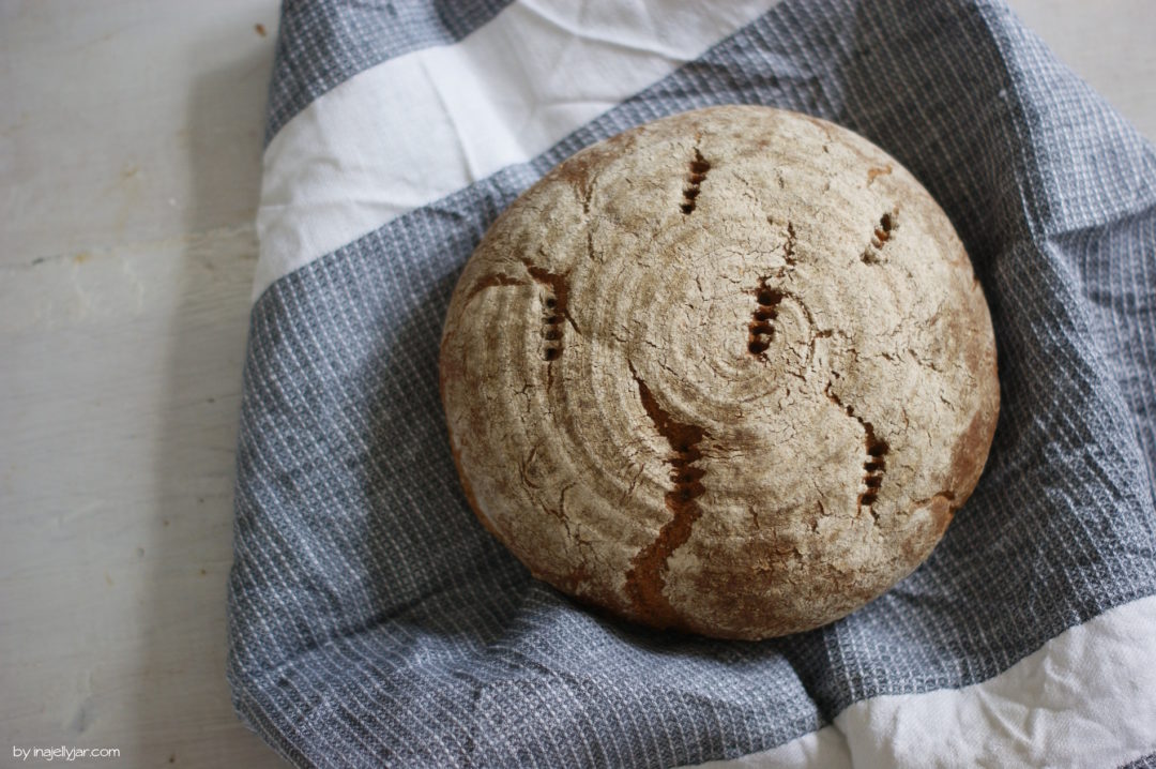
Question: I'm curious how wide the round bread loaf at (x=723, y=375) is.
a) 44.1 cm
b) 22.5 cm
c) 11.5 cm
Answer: b

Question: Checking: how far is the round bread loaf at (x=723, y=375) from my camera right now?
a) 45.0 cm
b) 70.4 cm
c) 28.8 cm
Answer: a

